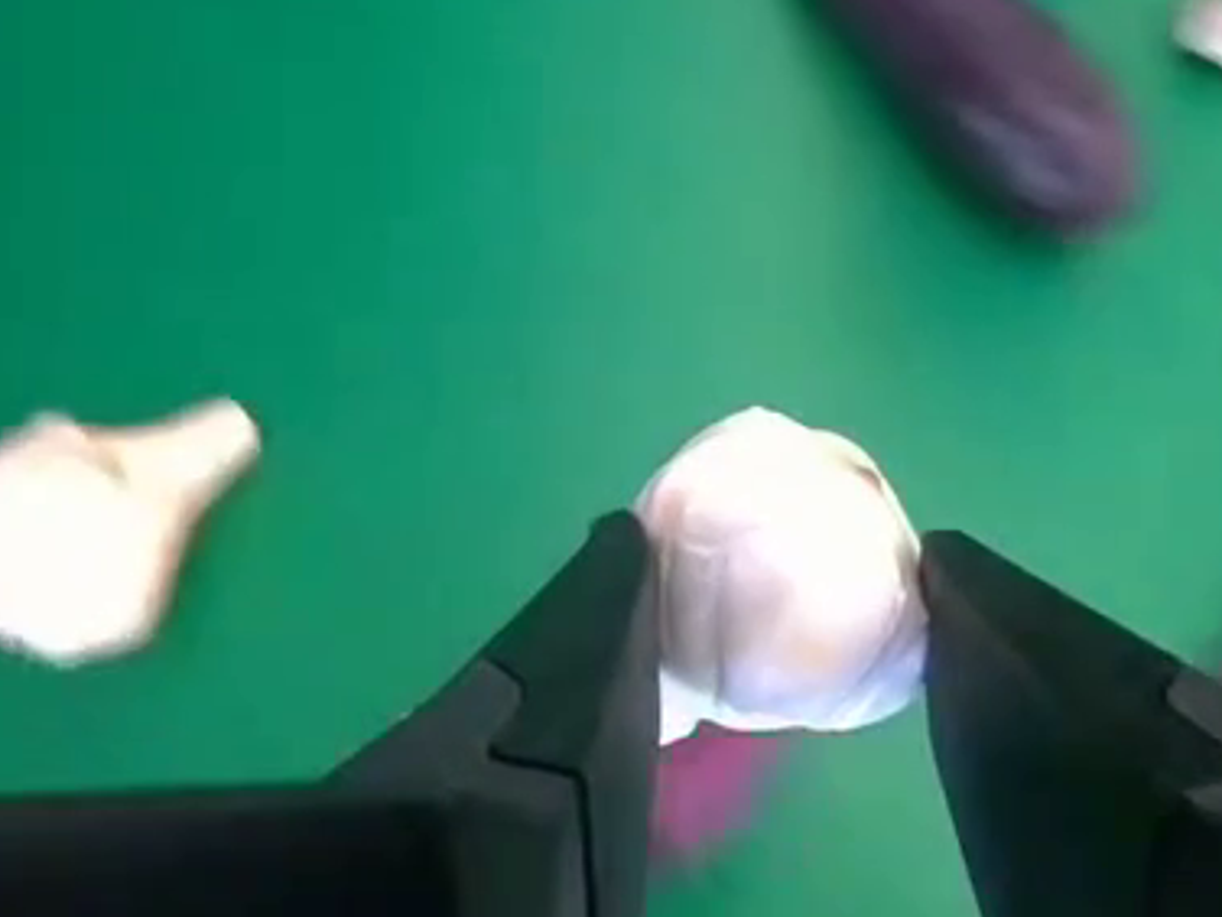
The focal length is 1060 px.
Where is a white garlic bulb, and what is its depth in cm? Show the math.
Pixel: (778, 567)
Endpoints: (766, 409), (794, 730)
Apparent span = √((794 - 766)² + (730 - 409)²) = 322 px
Physical span ≈ 3.3 cm
Distance = focal length · physical span / apparent span = 1060 · 3.3 / 322 = 10.9 cm
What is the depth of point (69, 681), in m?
0.228
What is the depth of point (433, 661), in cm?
23.3
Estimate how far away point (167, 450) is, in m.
0.227
